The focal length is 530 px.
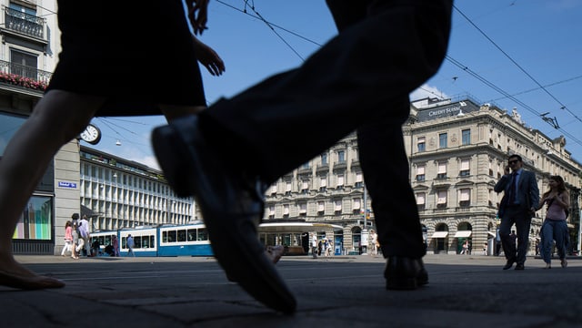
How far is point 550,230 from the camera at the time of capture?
807 cm

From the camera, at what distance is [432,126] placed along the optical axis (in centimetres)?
5462

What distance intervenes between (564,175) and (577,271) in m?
75.3

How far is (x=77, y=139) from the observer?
18.9m

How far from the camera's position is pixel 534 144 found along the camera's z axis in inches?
2403

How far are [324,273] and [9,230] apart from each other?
101 inches

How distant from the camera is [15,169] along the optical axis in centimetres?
191

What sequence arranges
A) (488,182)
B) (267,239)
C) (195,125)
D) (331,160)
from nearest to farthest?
(195,125) < (267,239) < (488,182) < (331,160)

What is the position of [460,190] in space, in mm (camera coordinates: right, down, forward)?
(16623, 2629, 52188)

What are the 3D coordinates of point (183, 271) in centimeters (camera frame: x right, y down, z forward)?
(-97, 97, 481)

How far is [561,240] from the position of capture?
8.04 m

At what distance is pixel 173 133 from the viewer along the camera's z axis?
1.12 m

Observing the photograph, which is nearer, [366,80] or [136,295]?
[366,80]

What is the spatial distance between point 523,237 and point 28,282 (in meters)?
6.39

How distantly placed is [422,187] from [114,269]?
50.8 meters

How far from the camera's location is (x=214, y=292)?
1937 millimetres

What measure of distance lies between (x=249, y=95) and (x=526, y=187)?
661 cm

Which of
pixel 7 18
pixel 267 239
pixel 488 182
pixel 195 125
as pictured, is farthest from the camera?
pixel 488 182

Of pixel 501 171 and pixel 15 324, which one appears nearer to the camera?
pixel 15 324

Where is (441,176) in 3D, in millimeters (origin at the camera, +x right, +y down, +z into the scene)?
(15078, 1230, 53344)

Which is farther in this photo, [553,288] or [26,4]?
[26,4]

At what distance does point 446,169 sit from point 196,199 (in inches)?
2140

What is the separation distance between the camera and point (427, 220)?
177 ft
